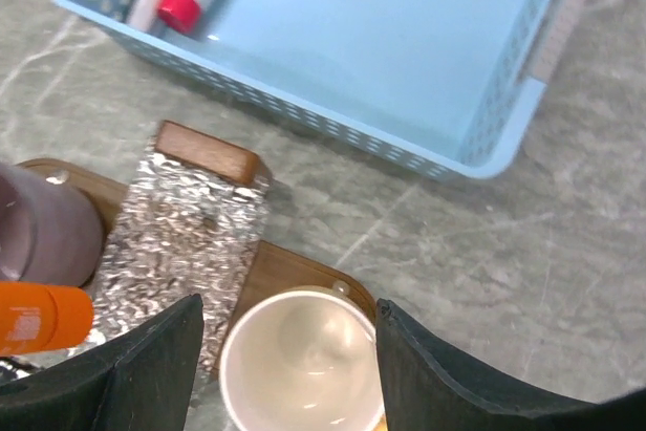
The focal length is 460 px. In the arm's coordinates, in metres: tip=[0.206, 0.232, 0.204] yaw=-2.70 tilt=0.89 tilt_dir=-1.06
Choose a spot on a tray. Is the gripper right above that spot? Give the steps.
Tray: at (414, 78)
Going straight down, the gripper lands at: (305, 291)
Offset right in the picture ≈ 0.070 m
Offset up in the picture ≈ 0.148 m
Picture right, in the arm's axes = (cos(yaw), sin(yaw)) = (cos(-2.70), sin(-2.70)) = (-0.904, -0.427)
Picture up, in the arm's axes = (-sin(yaw), cos(yaw)) = (0.427, -0.904)
Move = offset right * picture right + offset up * picture up = 0.070 * (-0.904, -0.427) + 0.148 * (0.427, -0.904) = (0.000, -0.164) m
New position = tip + move = (0.206, 0.232) + (0.000, -0.164) = (0.206, 0.068) m
Distance to move = sqrt(0.000^2 + (-0.164)^2) = 0.164 m
Lined up (within 0.02 m)? 0.164 >= 0.02, so no
